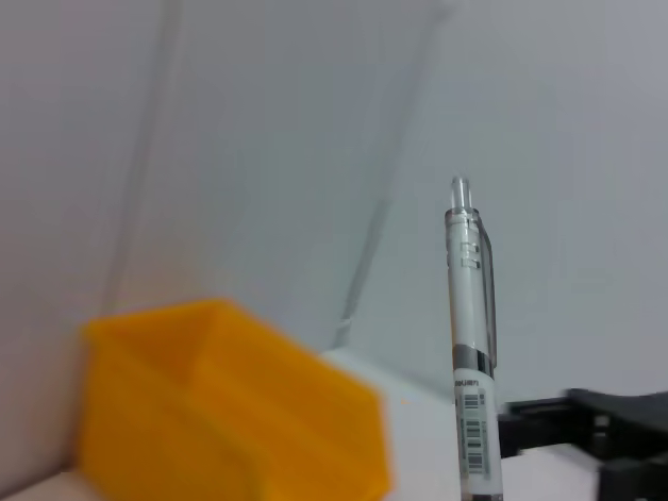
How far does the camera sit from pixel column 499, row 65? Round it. ~74 centimetres.
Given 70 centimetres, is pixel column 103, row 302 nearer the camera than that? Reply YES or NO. YES.
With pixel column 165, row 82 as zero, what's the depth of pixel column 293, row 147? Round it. ~14 centimetres.
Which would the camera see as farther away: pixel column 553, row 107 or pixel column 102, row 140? Pixel column 553, row 107.
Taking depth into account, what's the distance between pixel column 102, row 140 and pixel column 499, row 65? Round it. ~49 centimetres.
